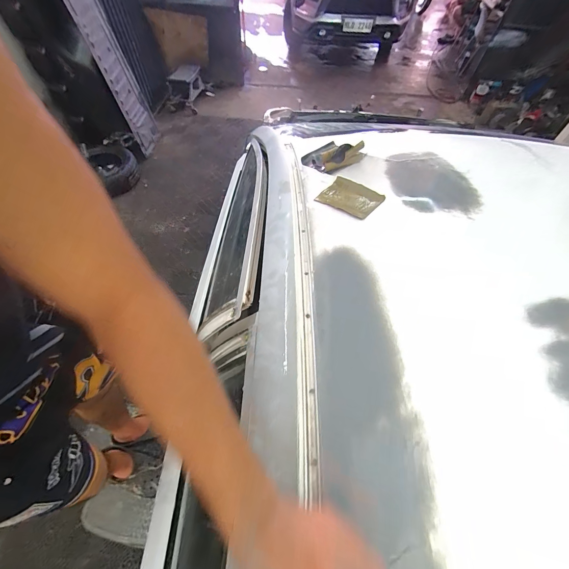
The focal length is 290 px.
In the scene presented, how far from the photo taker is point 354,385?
38.9 centimetres

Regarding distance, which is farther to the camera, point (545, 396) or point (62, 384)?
point (62, 384)

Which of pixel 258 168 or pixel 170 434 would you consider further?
pixel 258 168

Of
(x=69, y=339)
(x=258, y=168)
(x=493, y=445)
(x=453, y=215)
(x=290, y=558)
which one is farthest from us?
(x=258, y=168)

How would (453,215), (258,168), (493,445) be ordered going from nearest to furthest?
(493,445) → (453,215) → (258,168)

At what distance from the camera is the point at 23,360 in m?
0.399

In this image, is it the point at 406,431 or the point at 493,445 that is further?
the point at 493,445

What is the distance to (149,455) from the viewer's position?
3.311ft

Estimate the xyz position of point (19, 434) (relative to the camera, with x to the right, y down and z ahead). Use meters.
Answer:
(-0.370, 0.209, 0.406)

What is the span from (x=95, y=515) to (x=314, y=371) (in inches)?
52.75

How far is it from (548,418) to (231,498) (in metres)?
0.388

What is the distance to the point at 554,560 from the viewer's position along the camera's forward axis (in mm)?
321

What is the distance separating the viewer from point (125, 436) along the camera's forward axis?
39.55 inches

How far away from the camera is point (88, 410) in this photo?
0.815 metres

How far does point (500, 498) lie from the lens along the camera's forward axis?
371 mm

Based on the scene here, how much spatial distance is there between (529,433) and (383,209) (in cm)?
41.1

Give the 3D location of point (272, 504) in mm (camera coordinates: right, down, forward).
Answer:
(-11, 199, 263)

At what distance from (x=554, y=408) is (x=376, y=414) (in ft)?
0.715

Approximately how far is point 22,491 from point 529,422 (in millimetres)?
731

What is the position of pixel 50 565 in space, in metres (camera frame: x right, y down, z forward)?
(-1.062, 1.272, 1.316)

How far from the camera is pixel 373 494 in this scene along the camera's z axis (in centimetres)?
31.5

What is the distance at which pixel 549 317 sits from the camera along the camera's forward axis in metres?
0.418

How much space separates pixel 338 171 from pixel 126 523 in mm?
1504
